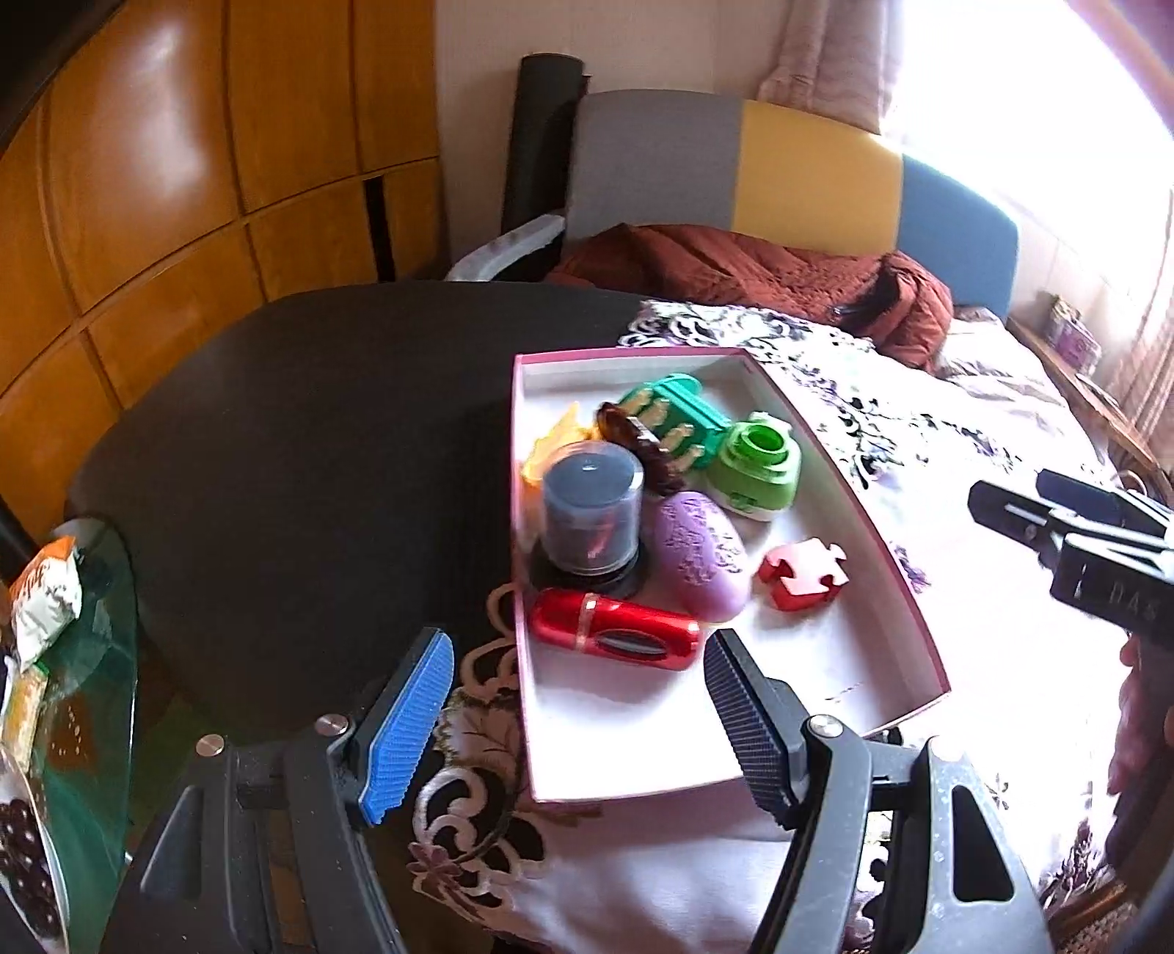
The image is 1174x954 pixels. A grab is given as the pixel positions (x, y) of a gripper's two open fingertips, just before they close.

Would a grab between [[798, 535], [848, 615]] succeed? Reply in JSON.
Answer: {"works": true}

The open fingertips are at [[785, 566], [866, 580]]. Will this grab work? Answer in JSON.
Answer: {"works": false, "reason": "finger_hits_object"}

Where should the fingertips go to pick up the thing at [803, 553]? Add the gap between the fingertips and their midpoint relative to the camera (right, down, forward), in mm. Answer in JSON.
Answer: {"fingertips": [[784, 540], [825, 623]], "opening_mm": 54, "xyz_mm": [120, 36, 216]}

